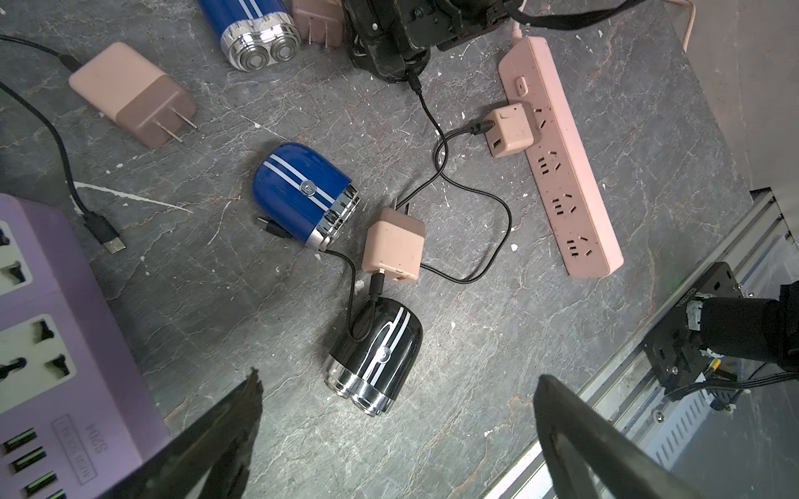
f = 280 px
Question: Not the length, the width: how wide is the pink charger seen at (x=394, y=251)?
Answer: It measures about 4.2 centimeters.

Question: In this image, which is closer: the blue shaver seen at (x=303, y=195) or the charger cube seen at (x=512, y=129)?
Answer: The blue shaver, by the look of it.

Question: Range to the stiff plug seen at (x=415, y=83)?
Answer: It's about 24.4 centimeters away.

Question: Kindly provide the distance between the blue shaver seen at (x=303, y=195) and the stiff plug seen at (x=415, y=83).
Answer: Roughly 13.9 centimeters.

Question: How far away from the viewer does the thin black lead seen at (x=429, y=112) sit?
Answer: It's about 26.6 centimeters away.

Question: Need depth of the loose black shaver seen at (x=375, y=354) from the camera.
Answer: 18.8 centimeters.

